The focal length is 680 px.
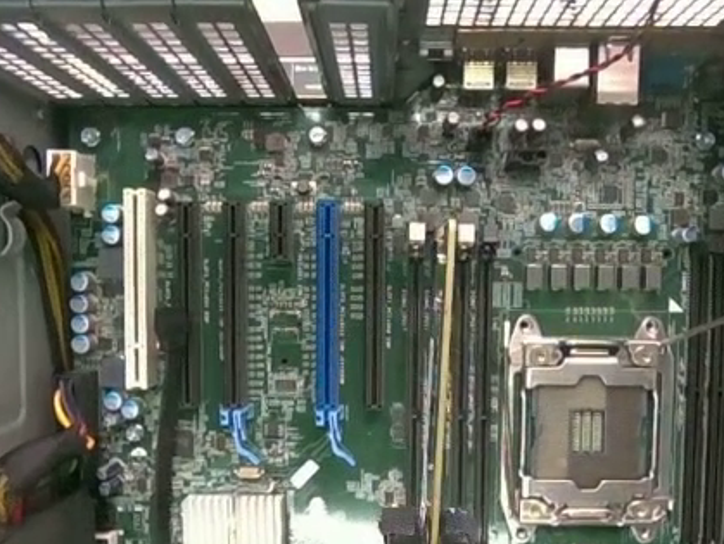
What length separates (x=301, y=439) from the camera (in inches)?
12.03

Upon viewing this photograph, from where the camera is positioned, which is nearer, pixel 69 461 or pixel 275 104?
pixel 69 461

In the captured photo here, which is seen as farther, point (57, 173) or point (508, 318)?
point (508, 318)

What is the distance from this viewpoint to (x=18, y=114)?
286 mm

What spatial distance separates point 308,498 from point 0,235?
0.553ft

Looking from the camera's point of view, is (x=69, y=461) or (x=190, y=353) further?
(x=190, y=353)

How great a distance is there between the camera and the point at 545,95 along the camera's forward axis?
296mm

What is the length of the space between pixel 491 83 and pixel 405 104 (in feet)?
0.129

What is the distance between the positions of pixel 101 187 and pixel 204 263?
5.8cm

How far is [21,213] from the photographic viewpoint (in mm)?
279

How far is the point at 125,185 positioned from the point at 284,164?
7.2cm

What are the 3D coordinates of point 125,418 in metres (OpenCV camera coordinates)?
(-0.106, 0.066, 0.305)

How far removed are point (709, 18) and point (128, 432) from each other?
0.965 ft

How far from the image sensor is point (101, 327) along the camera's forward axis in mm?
309

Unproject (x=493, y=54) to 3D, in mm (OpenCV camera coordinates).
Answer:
(55, -90, 287)

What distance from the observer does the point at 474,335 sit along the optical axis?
11.87 inches

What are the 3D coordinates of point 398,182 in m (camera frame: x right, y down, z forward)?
(0.016, -0.040, 0.307)

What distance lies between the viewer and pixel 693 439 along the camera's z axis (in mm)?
297

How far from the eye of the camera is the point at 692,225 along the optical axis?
300mm

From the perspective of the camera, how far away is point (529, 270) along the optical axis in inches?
11.73

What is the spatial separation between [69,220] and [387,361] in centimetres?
15.6
